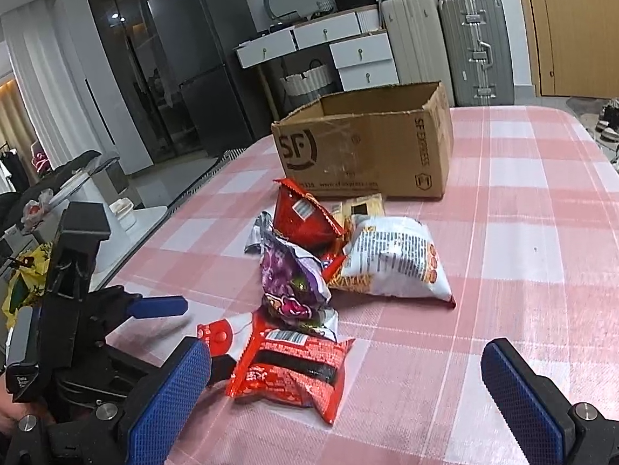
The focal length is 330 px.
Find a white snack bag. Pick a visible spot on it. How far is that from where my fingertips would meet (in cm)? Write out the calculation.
Where the fingertips would meet: pixel (348, 340), depth ≈ 12.9 cm
White snack bag: pixel (396, 259), depth ≈ 26.4 cm
Forward = object depth − fingertip depth = 26.4 − 12.9 = 13.5 cm
Right of the fingertips ≈ 4.0 cm
Down from the fingertips ≈ -2.8 cm
Distance = √(forward² + right² + down²) = √(13.5² + 4.0² + (-2.8)²) = 14.4 cm
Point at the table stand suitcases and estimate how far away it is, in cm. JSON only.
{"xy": [479, 56], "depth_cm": 177.5}
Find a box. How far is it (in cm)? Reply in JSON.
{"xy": [369, 145], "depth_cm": 38.8}
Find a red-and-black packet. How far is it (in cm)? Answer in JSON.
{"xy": [293, 367], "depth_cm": 23.0}
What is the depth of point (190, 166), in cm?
299.2
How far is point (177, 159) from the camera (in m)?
3.252
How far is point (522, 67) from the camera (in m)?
2.126
